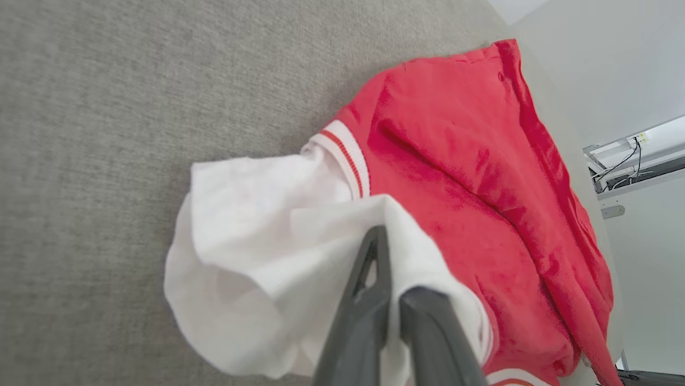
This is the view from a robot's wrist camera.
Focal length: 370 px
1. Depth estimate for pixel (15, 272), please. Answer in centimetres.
10.6 centimetres
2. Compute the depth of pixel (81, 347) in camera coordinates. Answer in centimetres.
11.2 centimetres
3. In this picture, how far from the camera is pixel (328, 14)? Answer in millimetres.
200 millimetres
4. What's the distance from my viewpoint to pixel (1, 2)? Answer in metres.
0.116 metres
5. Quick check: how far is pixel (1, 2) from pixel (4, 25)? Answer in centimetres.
0.8 centimetres
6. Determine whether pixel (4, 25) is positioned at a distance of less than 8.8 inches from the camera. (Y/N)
Y
